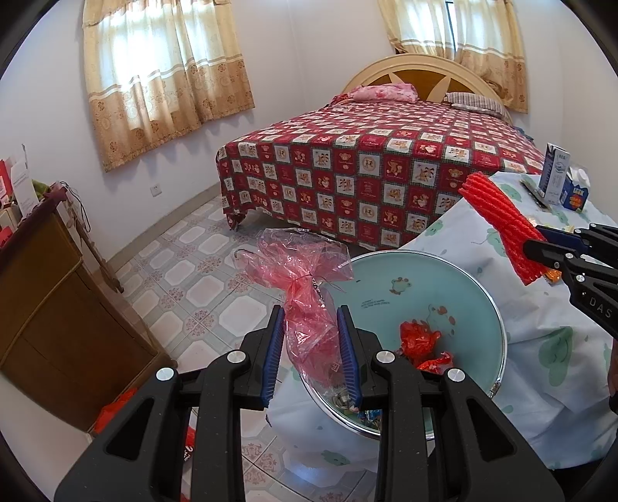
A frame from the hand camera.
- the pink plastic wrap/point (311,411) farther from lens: point (311,411)
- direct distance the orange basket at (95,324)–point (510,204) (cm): Not visible.
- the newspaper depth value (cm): Can't see any newspaper.
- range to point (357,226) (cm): 96
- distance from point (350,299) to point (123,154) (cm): 179
